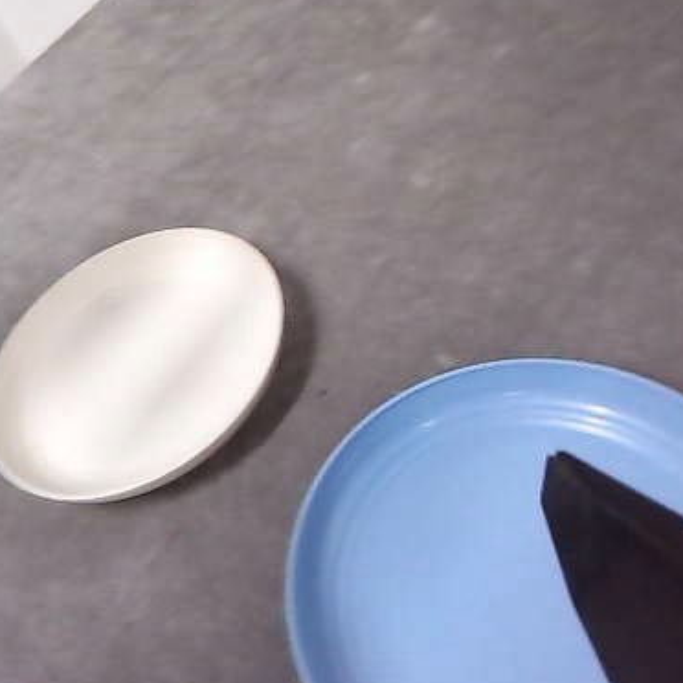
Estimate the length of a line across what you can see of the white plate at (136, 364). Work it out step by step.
Actual span ~ 19.4 cm
Edge pixels: (16, 485), (254, 247)
Span in the image = sqrt((254 - 16)**2 + (485 - 247)**2) = 337 px
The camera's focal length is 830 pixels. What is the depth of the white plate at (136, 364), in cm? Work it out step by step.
Distance from the camera = focal length * actual span / span in the image = 830 * 19.4 / 337 = 47.8 cm
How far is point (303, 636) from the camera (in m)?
0.349
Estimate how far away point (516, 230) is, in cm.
46.9
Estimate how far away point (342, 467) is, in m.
0.387
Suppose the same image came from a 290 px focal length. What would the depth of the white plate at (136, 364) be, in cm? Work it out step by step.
Distance from the camera = focal length * actual span / span in the image = 290 * 19.4 / 337 = 16.7 cm
